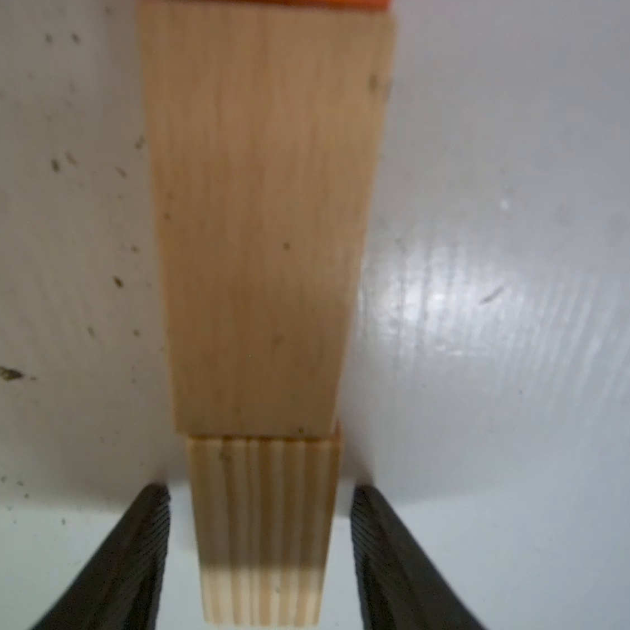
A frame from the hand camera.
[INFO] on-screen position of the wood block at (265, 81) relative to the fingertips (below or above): above
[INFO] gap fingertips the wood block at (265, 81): 9.0 cm
